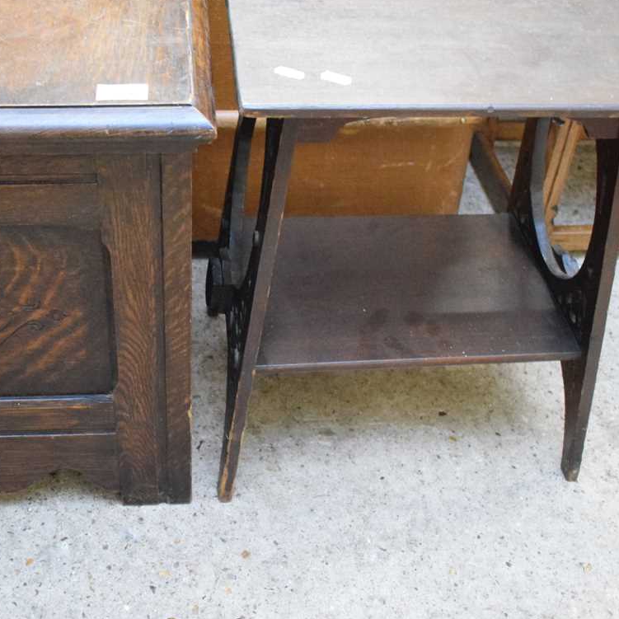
Who's farther from the camera here, the spot at column 540, row 453 or the table leg at column 255, row 289? Answer: spot at column 540, row 453
Check whether the spot at column 446, row 39 lies at a greater depth than the lower shelf of table. Answer: No.
What's the depth to the spot at column 487, row 522? Measure in feet. Leave out the unit. Answer: 5.1
Find the real distance, not the image one, between the table leg at column 255, row 289 and the lower shelf of table at column 409, row 296. Measure in feet. Leave out the unit. Answer: 0.8
How far does the spot at column 442, row 2 lie from the point of view of this shot? Measure in feet. Leave out the unit. Answer: 4.8
what is distance between the spot at column 442, row 2 and the spot at column 446, row 39
Measure in feet. Leave out the unit. Answer: 0.3
